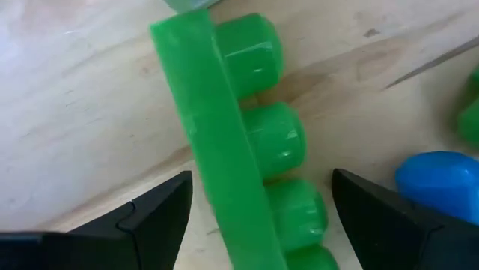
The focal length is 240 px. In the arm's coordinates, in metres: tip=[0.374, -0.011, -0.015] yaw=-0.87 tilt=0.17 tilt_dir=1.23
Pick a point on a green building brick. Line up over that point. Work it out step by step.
Green building brick: pixel (239, 142)
Going straight down, the gripper lands at: (263, 179)
Offset right in the picture ≈ -0.008 m
Offset up in the picture ≈ 0.023 m
Picture right, in the arm's axes = (cos(yaw), sin(yaw)) = (cos(-0.87), sin(-0.87)) = (0.645, -0.764)
Picture up, in the arm's axes = (-sin(yaw), cos(yaw)) = (0.764, 0.645)
Move = offset right · picture right + offset up · picture up = -0.008 · (0.645, -0.764) + 0.023 · (0.764, 0.645) = (0.012, 0.021) m
Goal = tip + move = (0.374, -0.011) + (0.012, 0.021) = (0.386, 0.010) m
Distance to move = √(0.012² + 0.021²) = 0.024 m
Lined up already (within 0.02 m)? 0.024 ≥ 0.02, so no
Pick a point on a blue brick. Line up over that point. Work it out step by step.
Blue brick: pixel (438, 181)
Going straight down, the gripper lands at: (263, 179)
Offset right in the picture ≈ 0.059 m
Offset up in the picture ≈ 0.009 m
Picture right, in the arm's axes = (cos(yaw), sin(yaw)) = (cos(-0.87), sin(-0.87)) = (0.645, -0.764)
Picture up, in the arm's axes = (-sin(yaw), cos(yaw)) = (0.764, 0.645)
Move = offset right · picture right + offset up · picture up = 0.059 · (0.645, -0.764) + 0.009 · (0.764, 0.645) = (0.045, -0.039) m
Goal = tip + move = (0.374, -0.011) + (0.045, -0.039) = (0.419, -0.050) m
Distance to move = √(0.045² + (-0.039)²) = 0.060 m
Lined up already (within 0.02 m)? 0.060 ≥ 0.02, so no
